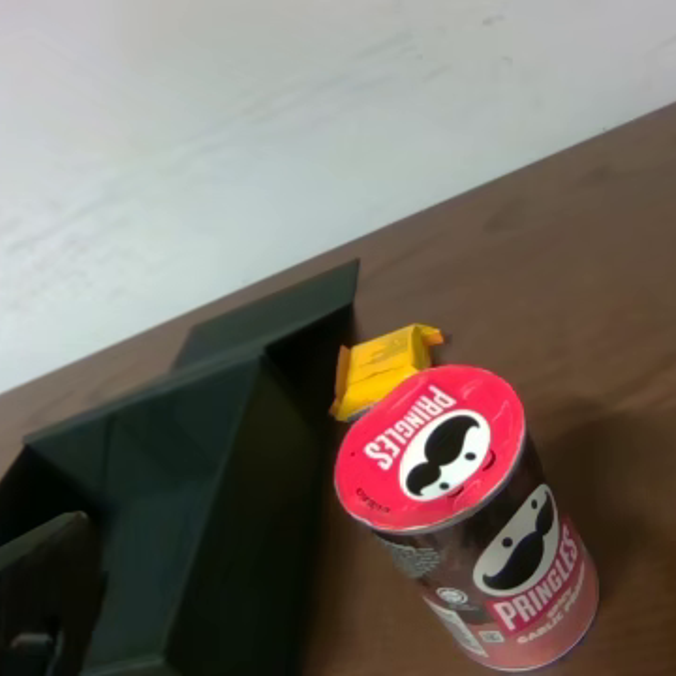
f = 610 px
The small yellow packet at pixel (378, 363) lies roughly 30.4 cm from the fingertips.
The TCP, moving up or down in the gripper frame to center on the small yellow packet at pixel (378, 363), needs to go 11.1 cm down.
